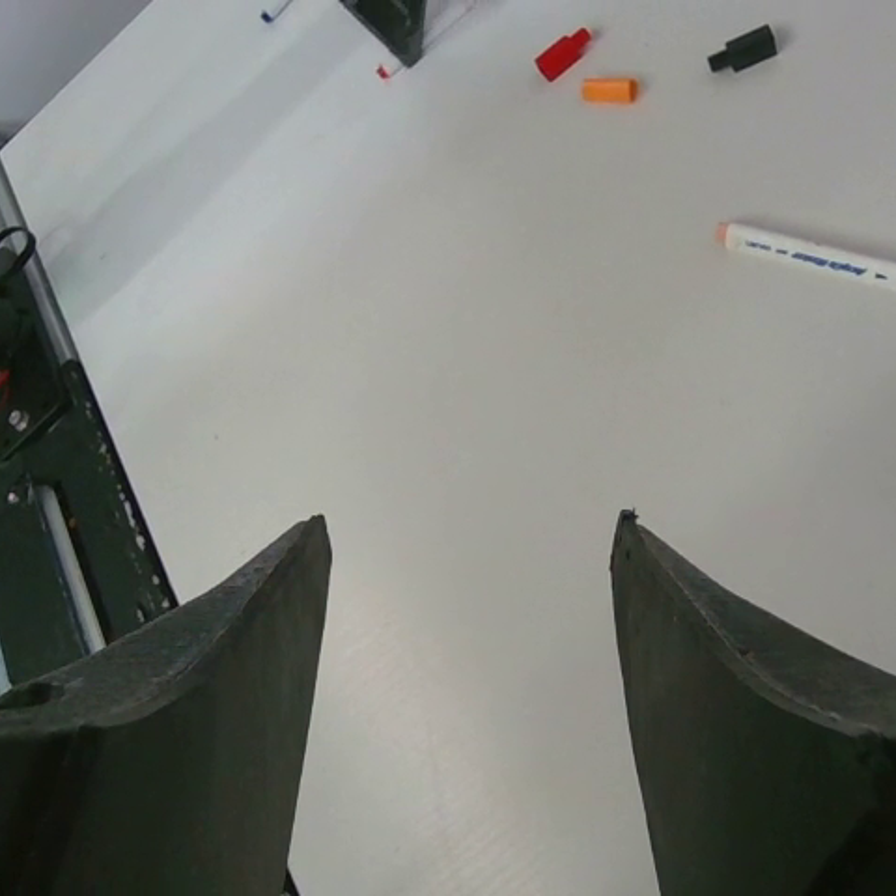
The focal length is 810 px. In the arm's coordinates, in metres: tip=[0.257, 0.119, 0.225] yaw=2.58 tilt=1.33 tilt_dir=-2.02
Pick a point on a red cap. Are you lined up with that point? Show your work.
Red cap: at (562, 55)
Where the gripper would land if it went straight down: (685, 680)
Offset right in the picture ≈ -0.033 m
Offset up in the picture ≈ 0.356 m
Picture right, in the arm's axes = (cos(yaw), sin(yaw)) = (cos(2.58), sin(2.58)) = (-0.846, 0.533)
Picture up, in the arm's axes = (-sin(yaw), cos(yaw)) = (-0.533, -0.846)
Move = offset right · picture right + offset up · picture up = -0.033 · (-0.846, 0.533) + 0.356 · (-0.533, -0.846) = (-0.162, -0.319) m
Goal = tip + move = (0.257, 0.119) + (-0.162, -0.319) = (0.095, -0.200) m
Distance to move = √((-0.162)² + (-0.319)²) = 0.358 m
Lined up (within 0.02 m)? 0.358 ≥ 0.02, so no
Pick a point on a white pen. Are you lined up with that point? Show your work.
White pen: at (749, 241)
Where the gripper would land if it went straight down: (685, 680)
Offset right in the picture ≈ 0.052 m
Offset up in the picture ≈ 0.198 m
Picture right, in the arm's axes = (cos(yaw), sin(yaw)) = (cos(2.58), sin(2.58)) = (-0.846, 0.533)
Picture up, in the arm's axes = (-sin(yaw), cos(yaw)) = (-0.533, -0.846)
Move = offset right · picture right + offset up · picture up = 0.052 · (-0.846, 0.533) + 0.198 · (-0.533, -0.846) = (-0.150, -0.140) m
Goal = tip + move = (0.257, 0.119) + (-0.150, -0.140) = (0.107, -0.021) m
Distance to move = √((-0.150)² + (-0.140)²) = 0.205 m
Lined up (within 0.02 m)? 0.205 ≥ 0.02, so no
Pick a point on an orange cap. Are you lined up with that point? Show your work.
Orange cap: at (602, 88)
Where the gripper would land if it went straight down: (685, 680)
Offset right in the picture ≈ -0.012 m
Offset up in the picture ≈ 0.319 m
Picture right, in the arm's axes = (cos(yaw), sin(yaw)) = (cos(2.58), sin(2.58)) = (-0.846, 0.533)
Picture up, in the arm's axes = (-sin(yaw), cos(yaw)) = (-0.533, -0.846)
Move = offset right · picture right + offset up · picture up = -0.012 · (-0.846, 0.533) + 0.319 · (-0.533, -0.846) = (-0.160, -0.276) m
Goal = tip + move = (0.257, 0.119) + (-0.160, -0.276) = (0.097, -0.157) m
Distance to move = √((-0.160)² + (-0.276)²) = 0.319 m
Lined up (within 0.02 m)? 0.319 ≥ 0.02, so no
